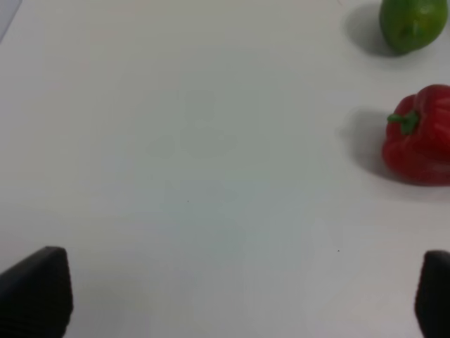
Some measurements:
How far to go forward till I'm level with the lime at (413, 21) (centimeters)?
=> 33.7
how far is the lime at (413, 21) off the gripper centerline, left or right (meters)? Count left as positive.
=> -0.177
